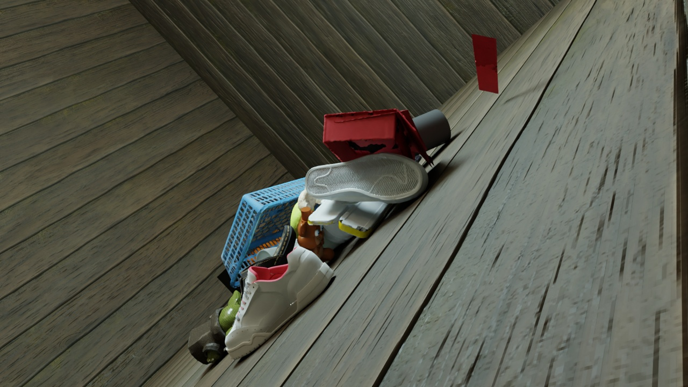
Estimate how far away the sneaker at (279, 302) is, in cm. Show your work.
Opposite edges: (226, 350), (326, 263)
True span parallel to the image plane ≈ 22.2 cm
Span in pixels = √((326 - 226)² + (350 - 263)²) = 133 px
Focal length ≈ 490 px
Distance = focal length · true span / span in pixels = 490 · 22.2 / 133 = 81.8 cm
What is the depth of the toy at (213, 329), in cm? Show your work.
Opposite edges: (235, 290), (210, 363)
True span parallel to the image plane ≈ 17.1 cm
Span in pixels = √((235 - 210)² + (363 - 290)²) = 77 px
Distance = focal length · true span / span in pixels = 490 · 17.1 / 77 = 108.8 cm
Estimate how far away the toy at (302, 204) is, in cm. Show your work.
Opposite edges: (305, 187), (296, 235)
True span parallel to the image plane ≈ 9.9 cm
Span in pixels = √((305 - 296)² + (235 - 187)²) = 49 px
Distance = focal length · true span / span in pixels = 490 · 9.9 / 49 = 99.0 cm
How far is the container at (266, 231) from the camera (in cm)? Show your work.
Opposite edges: (279, 184), (234, 288)
True span parallel to the image plane ≈ 29.8 cm
Span in pixels = √((279 - 234)² + (288 - 184)²) = 113 px
Distance = focal length · true span / span in pixels = 490 · 29.8 / 113 = 129.2 cm
